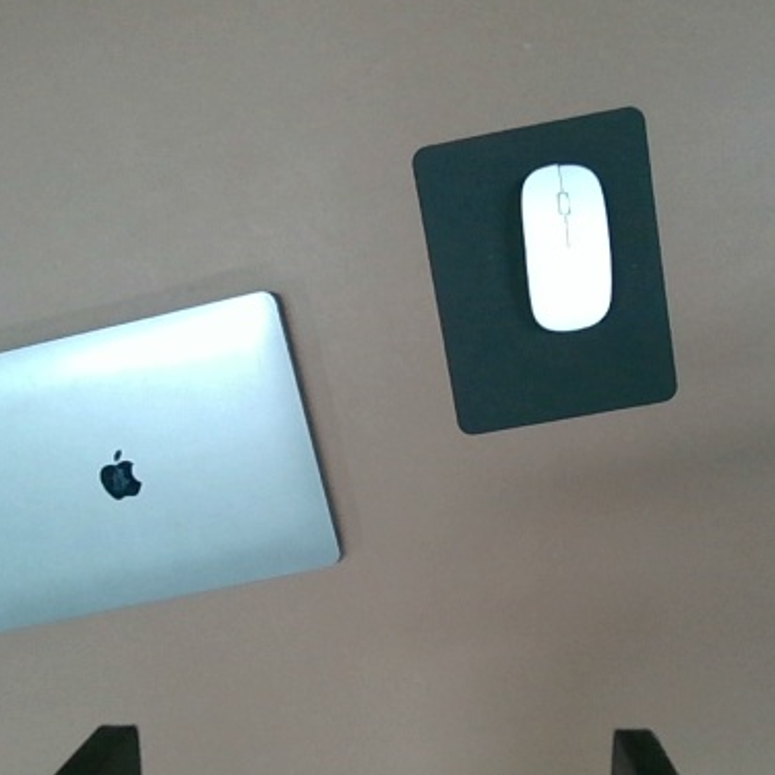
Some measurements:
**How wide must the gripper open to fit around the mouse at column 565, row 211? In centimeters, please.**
5.7 centimeters

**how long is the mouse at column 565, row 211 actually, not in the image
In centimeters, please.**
11.4 centimeters

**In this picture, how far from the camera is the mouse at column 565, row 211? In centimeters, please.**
54.8 centimeters

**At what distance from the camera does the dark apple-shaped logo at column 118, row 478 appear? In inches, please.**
24.1 inches

